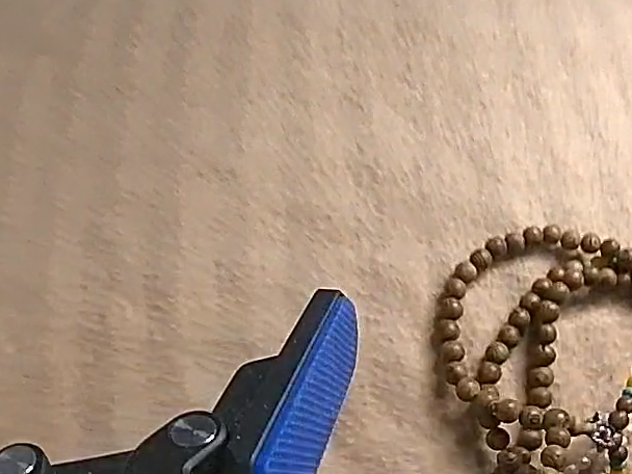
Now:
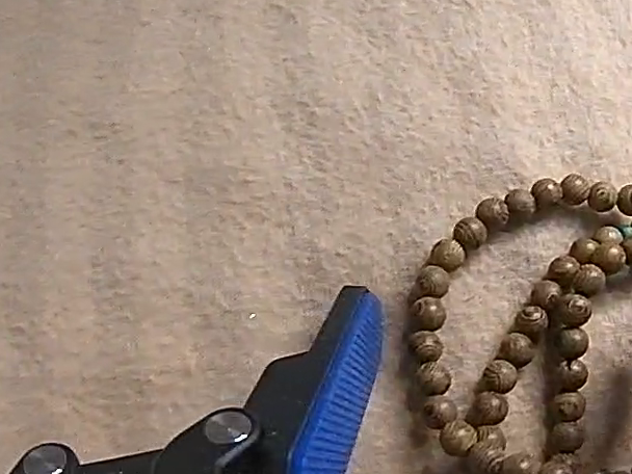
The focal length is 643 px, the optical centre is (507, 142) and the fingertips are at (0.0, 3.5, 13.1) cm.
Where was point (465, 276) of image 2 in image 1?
[476, 287]
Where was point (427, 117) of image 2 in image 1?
[453, 181]
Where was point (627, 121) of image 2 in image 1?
[591, 190]
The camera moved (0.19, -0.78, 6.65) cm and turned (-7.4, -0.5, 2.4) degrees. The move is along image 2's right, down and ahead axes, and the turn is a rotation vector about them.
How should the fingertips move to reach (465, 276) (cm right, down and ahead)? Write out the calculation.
In image 1: (476, 287)
Lens distortion: small
Corrected for the turn = (476, 287) rotated by (7.4, 0.5, -2.4) degrees = (486, 203)
Shift in y = 203 - 276 = -73 px
Pixels from centre = 203 - 142 = 61 px
Depth = (focal length * move down - pixels from centre * move ahead) / shift = (643 * (-0.78) - 61 * 6.65) / (-73) = (-501.54 - 405.65) / (-73) = -907.19 / (-73) = 12.4 cm
Right of the camera = (x - centre x) * depth / focal length = (465 - 507) * 12.4 / 643 = -0.8 cm
Down from the camera = (y - centre y) * depth / focal length = (276 - 142) * 12.4 / 643 = 2.6 cm
Offset = (right, down, depth) - fingertips = (-0.8, 2.6, 12.4) - (0.0, 3.5, 13.1) = (-0.8, -0.9, -0.7) cm
Would the fingertips close on that exact spot? yes
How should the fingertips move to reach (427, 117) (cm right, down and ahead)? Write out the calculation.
In image 1: (453, 181)
Lens distortion: small
Corrected for the turn = (453, 181) rotated by (7.4, 0.5, -2.4) degrees = (459, 100)
Shift in x = 459 - 427 = 32 px
Pixels from centre = 459 - 507 = -48 px
Depth = (focal length * move right - pixels from centre * move ahead) / shift = (643 * 0.19 - (-48) * 6.65) / 32 = (122.17 - (-319.2)) / 32 = 441.37 / 32 = 13.8 cm
Right of the camera = (x - centre x) * depth / focal length = (427 - 507) * 13.8 / 643 = -1.7 cm
Down from the camera = (y - centre y) * depth / focal length = (117 - 142) * 13.8 / 643 = -0.5 cm
Offset = (right, down, depth) - fingertips = (-1.7, -0.5, 13.8) - (0.0, 3.5, 13.1) = (-1.7, -4.0, 0.7) cm
Would the fingertips close on that exact spot? no
